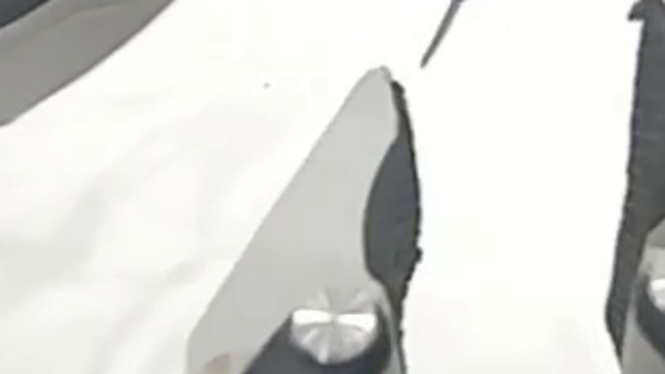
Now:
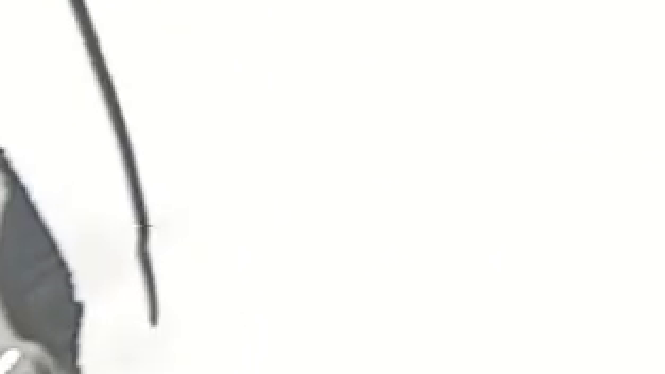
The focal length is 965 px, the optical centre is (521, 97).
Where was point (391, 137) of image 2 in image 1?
[566, 6]
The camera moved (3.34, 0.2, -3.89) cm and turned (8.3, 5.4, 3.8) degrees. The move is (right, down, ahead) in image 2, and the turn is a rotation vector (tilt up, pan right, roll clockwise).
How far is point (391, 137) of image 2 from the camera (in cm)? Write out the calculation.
Match in image 1: (566, 6)
Lens distortion: small
Without the rotation = (566, 6) rotated by (-8.3, -5.4, -3.8) degrees = (473, 146)
Disparity in x = 473 - 391 = 82 px
Pixels from centre = 473 - 521 = -48 px
Depth = (focal length * move right - pixels from centre * move ahead) / disparity = (965 * 3.34 - (-48) * (-3.89)) / 82 = (3223.1 - 186.72) / 82 = 3036.38 / 82 = 37.0 cm
